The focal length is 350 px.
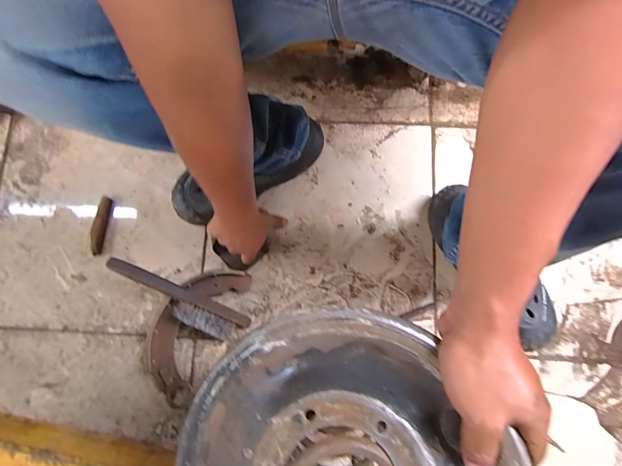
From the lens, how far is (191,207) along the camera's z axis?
57.2cm

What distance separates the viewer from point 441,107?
650mm

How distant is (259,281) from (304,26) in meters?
0.39

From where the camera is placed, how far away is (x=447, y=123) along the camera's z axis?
0.65 meters

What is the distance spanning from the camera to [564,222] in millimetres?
215

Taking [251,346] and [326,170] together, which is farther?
[326,170]

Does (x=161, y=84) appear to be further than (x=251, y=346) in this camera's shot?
No

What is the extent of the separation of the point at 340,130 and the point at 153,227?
0.39 meters

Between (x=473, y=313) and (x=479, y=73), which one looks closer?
(x=473, y=313)

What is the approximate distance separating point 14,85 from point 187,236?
0.36 m

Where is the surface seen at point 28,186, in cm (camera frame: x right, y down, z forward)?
(-52.3, -8.6, 64.0)

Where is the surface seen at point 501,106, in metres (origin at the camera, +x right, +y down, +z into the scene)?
(0.121, -0.081, 0.220)

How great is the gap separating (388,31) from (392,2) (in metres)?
0.03

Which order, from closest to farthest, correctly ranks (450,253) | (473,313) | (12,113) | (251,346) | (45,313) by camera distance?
(473,313) → (251,346) → (450,253) → (45,313) → (12,113)

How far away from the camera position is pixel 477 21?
272 mm

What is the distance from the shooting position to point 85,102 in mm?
311

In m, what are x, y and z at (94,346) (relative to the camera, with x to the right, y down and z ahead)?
(-0.365, 0.192, 0.581)

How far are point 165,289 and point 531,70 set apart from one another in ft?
1.70

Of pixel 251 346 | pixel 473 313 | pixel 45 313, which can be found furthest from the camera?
pixel 45 313

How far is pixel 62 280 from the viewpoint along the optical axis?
1.981 feet

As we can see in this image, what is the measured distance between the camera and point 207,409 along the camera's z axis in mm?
291

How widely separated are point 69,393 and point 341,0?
0.69 m

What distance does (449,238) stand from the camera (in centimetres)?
51.1
